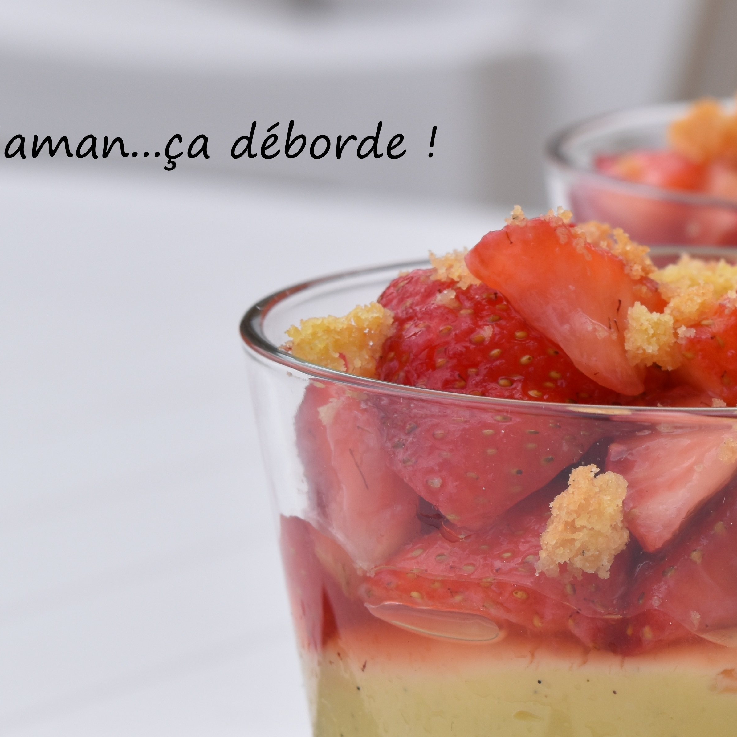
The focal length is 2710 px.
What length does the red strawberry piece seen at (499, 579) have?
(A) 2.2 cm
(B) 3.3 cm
(A)
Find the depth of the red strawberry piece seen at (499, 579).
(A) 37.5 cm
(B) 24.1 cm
(B)
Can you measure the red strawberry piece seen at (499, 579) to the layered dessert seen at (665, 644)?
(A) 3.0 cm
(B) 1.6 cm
(B)
